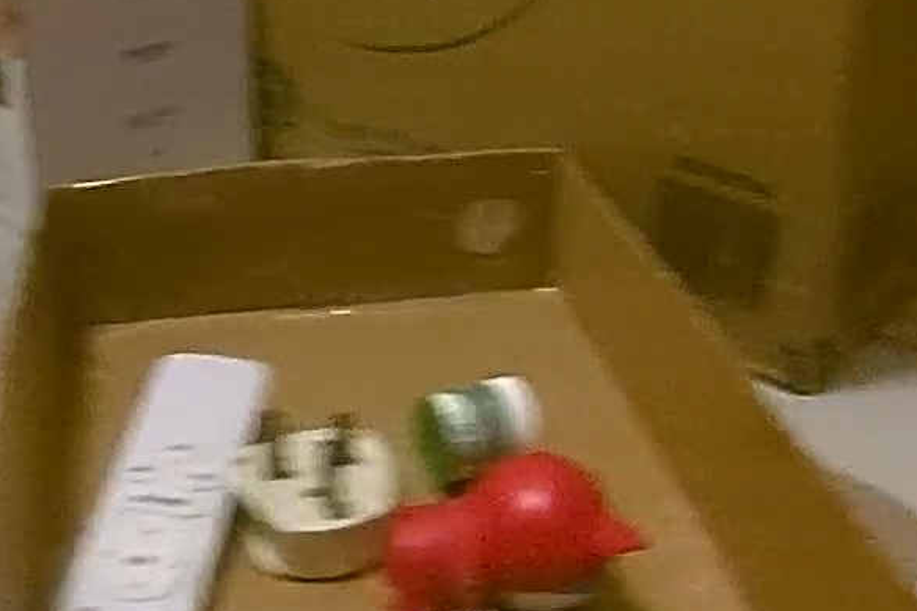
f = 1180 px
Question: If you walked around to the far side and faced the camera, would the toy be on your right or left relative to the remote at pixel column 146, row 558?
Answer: left

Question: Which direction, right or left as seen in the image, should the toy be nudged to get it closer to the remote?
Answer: left

